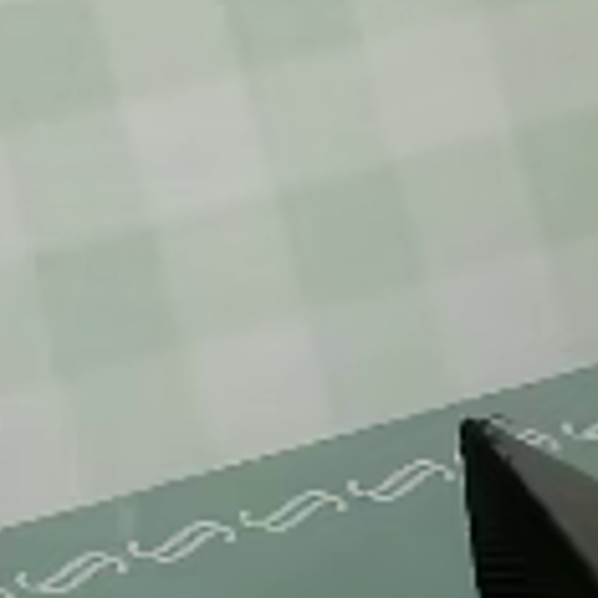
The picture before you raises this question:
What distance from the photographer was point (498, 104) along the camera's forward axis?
38.8 centimetres

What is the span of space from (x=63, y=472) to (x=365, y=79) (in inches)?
6.01

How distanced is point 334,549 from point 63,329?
0.11 meters

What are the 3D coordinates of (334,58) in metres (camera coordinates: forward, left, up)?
(0.383, -0.011, 0.075)

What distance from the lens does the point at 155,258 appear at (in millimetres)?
375

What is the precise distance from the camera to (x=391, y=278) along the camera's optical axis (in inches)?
15.04

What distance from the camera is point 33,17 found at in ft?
1.23

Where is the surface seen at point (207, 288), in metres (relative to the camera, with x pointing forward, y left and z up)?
(0.376, 0.028, 0.003)

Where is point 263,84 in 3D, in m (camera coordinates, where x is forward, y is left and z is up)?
(0.380, 0.011, 0.067)

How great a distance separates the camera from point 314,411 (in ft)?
1.24

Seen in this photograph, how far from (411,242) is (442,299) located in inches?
0.78

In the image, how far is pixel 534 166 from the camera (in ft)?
1.27

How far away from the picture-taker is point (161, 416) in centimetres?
37.3

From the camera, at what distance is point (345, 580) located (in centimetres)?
37.6

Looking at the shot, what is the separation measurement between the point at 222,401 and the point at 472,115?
0.12 m

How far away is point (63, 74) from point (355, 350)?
12.4 cm

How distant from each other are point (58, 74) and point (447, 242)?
0.13 meters

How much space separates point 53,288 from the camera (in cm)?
37.1
